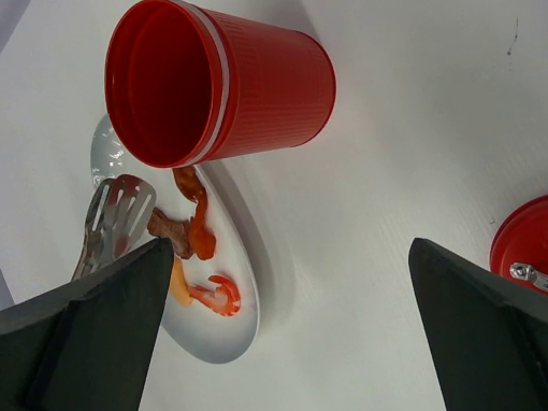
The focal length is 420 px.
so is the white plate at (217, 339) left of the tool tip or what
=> Yes
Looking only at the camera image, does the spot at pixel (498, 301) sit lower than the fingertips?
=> Yes
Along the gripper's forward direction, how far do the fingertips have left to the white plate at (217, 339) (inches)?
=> 3.9
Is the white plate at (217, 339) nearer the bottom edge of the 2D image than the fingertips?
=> Yes
